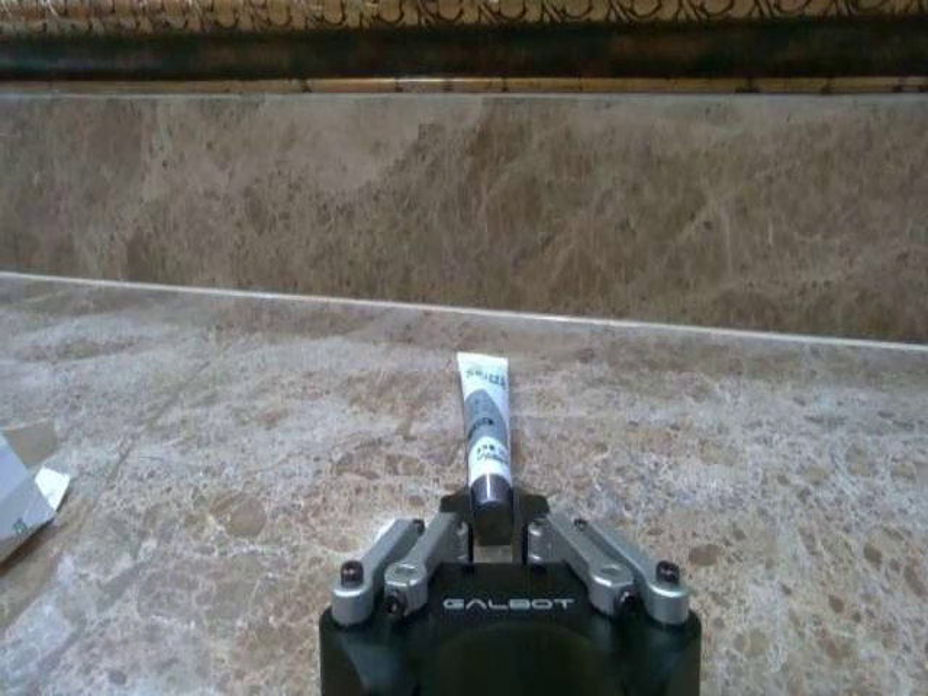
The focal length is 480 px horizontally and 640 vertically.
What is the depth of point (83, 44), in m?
0.355
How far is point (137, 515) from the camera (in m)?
0.241
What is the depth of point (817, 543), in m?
0.217
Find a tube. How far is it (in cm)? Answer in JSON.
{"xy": [485, 373], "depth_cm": 27.6}
